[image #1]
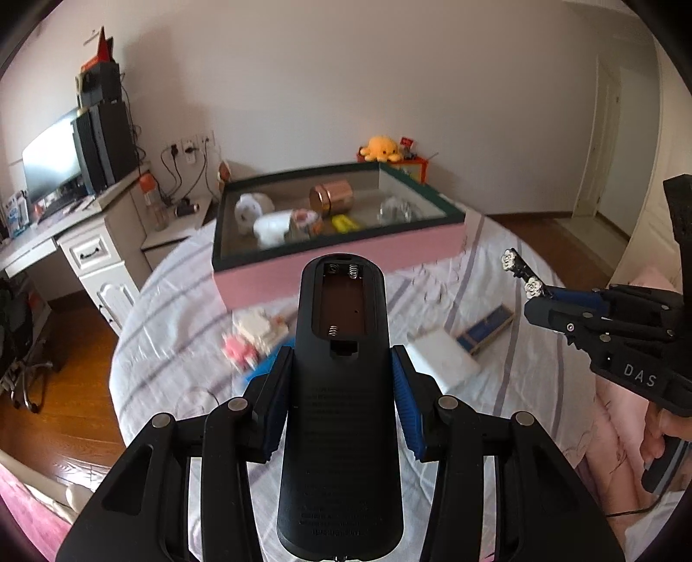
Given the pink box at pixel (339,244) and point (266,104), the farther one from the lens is point (266,104).
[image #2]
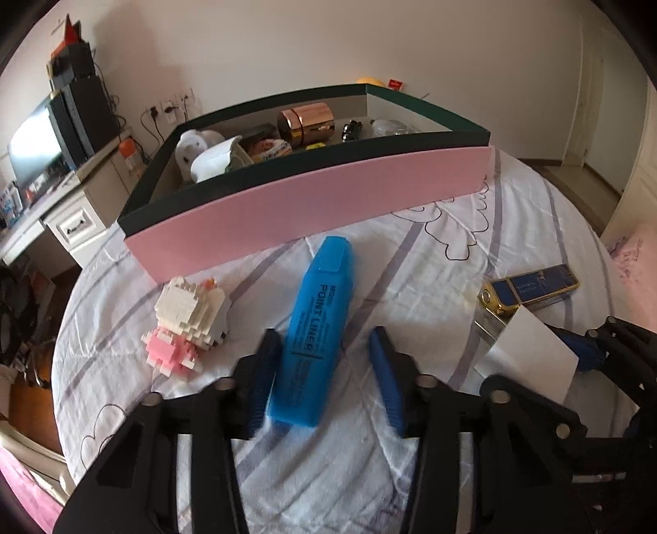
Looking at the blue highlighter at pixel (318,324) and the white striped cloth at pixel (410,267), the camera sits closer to the blue highlighter.
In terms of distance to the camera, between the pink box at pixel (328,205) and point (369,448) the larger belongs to the pink box at pixel (328,205).
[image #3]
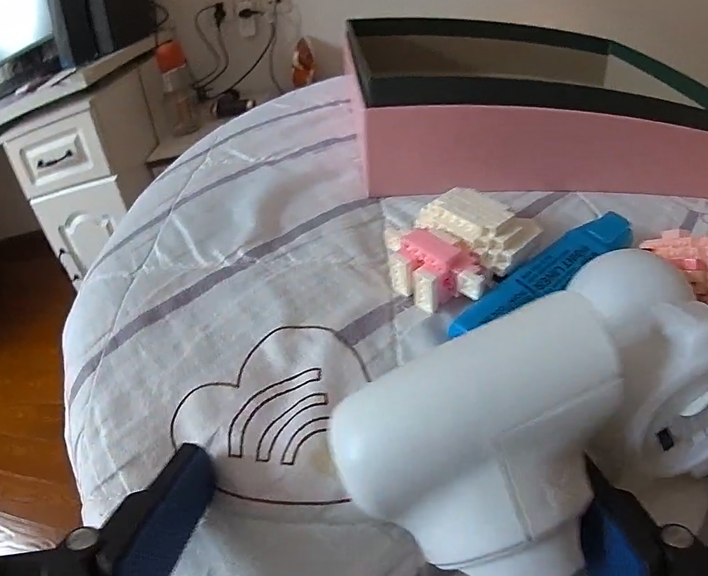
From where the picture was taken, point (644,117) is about 0.18 meters away.
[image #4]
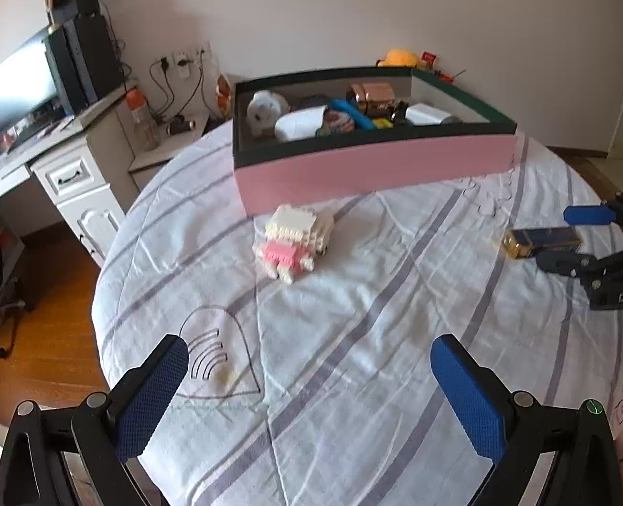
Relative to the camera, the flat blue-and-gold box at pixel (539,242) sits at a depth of 0.18 meters.
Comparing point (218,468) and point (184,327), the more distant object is point (184,327).
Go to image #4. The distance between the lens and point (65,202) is 0.79 meters.
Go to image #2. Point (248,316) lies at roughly 0.13 meters from the camera.
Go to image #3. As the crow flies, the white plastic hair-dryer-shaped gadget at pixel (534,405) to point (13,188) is 2.02 meters.
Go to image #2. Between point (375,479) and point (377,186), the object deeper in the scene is point (377,186).
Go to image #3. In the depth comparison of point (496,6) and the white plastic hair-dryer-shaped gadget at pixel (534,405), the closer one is the white plastic hair-dryer-shaped gadget at pixel (534,405).
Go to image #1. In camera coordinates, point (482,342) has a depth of 0.20 meters.
